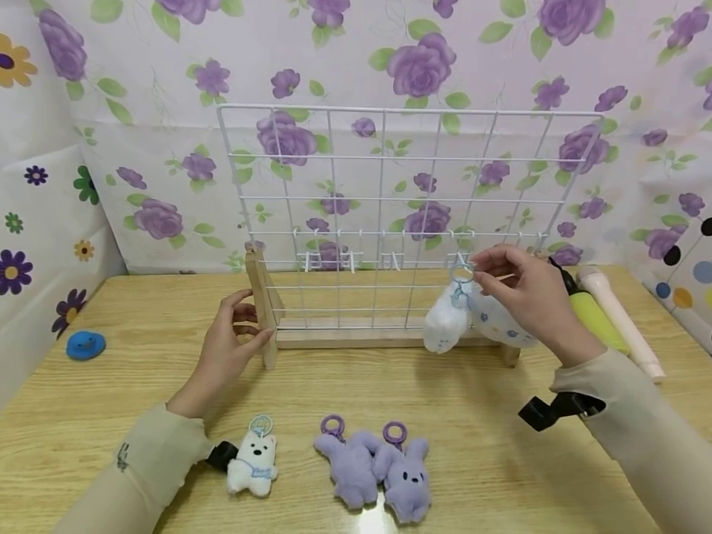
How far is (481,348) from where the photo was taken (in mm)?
556

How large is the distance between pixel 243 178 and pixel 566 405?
52.1 cm

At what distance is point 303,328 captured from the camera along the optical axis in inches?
21.81

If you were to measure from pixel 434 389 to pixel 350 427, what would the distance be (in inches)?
5.17

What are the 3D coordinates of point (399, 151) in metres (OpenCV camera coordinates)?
(0.067, -0.197, 0.557)

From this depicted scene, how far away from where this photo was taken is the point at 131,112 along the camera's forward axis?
488mm

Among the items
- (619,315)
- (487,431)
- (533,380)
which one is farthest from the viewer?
(619,315)

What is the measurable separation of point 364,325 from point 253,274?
19.5 cm

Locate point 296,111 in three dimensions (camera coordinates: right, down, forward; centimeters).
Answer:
(-8.2, -24.0, 51.1)

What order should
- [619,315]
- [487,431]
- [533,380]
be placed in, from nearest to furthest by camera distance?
[487,431]
[533,380]
[619,315]

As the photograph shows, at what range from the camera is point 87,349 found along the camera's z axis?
1.753ft

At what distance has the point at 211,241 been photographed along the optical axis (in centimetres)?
64.5

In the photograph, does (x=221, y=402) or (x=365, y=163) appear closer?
(x=221, y=402)

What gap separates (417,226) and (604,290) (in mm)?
343

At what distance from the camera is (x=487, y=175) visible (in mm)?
584

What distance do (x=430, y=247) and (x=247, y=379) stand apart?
0.401 metres

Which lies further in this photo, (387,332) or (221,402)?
(387,332)

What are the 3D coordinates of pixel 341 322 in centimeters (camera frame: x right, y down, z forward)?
(-2.1, 9.2, 55.2)

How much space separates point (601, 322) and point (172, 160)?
0.704 m

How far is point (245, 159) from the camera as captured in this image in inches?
21.60

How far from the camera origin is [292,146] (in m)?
0.547

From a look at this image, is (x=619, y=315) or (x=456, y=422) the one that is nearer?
(x=456, y=422)

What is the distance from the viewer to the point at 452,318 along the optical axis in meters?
0.417
